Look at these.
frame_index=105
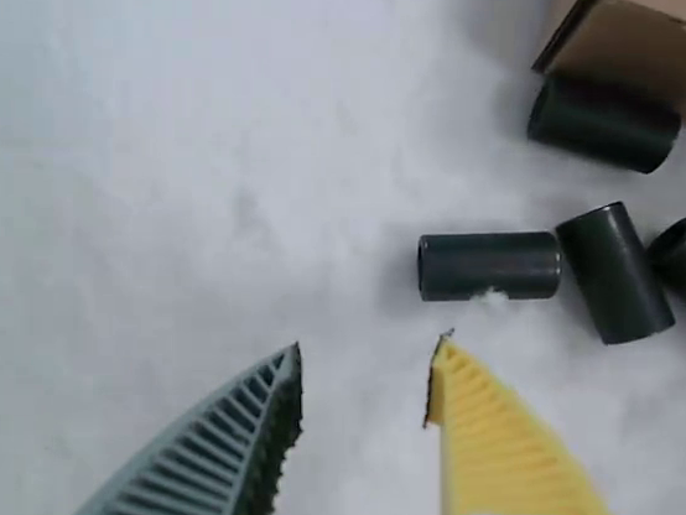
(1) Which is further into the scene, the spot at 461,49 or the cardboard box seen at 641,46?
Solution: the spot at 461,49
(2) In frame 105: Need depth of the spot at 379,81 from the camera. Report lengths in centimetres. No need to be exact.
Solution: 16 cm
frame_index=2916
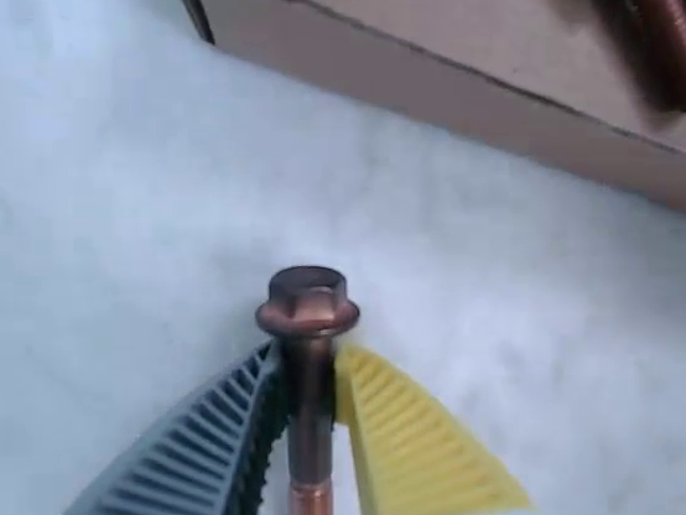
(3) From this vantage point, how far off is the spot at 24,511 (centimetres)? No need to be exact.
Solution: 13 cm
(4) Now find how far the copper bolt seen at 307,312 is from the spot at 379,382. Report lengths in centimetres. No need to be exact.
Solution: 2 cm
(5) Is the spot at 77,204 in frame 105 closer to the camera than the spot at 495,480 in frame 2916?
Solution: no
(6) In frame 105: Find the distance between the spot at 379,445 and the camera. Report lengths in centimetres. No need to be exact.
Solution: 15 cm
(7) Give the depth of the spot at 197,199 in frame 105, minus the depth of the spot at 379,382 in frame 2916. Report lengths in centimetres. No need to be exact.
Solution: 5 cm
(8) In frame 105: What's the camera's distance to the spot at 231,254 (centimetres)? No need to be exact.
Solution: 16 cm
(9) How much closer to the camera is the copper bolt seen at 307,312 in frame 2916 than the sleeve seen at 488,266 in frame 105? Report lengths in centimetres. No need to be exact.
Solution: 3 cm
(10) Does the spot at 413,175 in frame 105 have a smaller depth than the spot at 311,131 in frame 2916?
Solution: no
